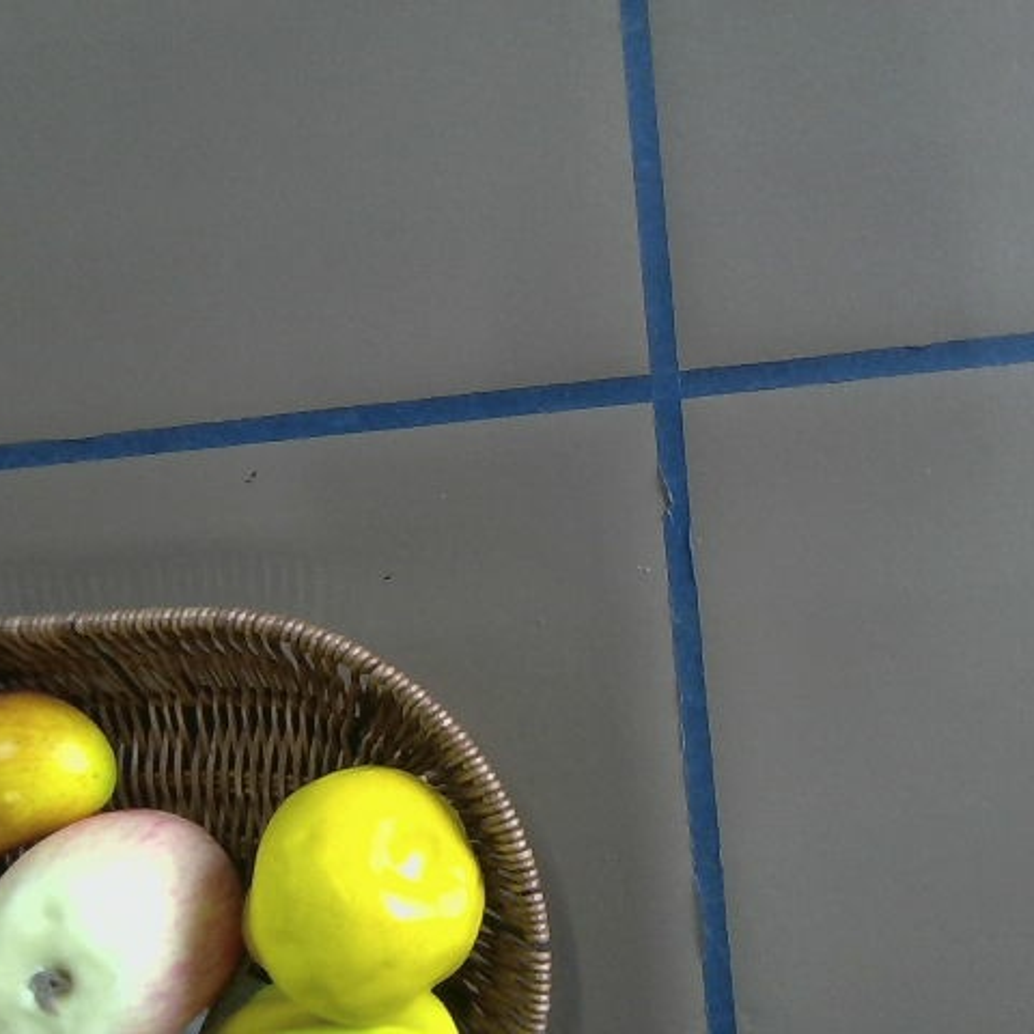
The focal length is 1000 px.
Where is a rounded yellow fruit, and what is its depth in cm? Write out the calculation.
Position in the image: (369, 892)
Edges: (287, 797), (432, 985)
Size in pixels = √((432 - 287)² + (985 - 797)²) = 237 px
Physical size ≈ 7.3 cm
Depth = focal length × physical size / size in pixels = 1000 × 7.3 / 237 = 30.8 cm
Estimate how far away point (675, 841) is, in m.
0.36
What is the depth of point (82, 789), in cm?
33.7
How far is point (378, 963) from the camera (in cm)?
29.1
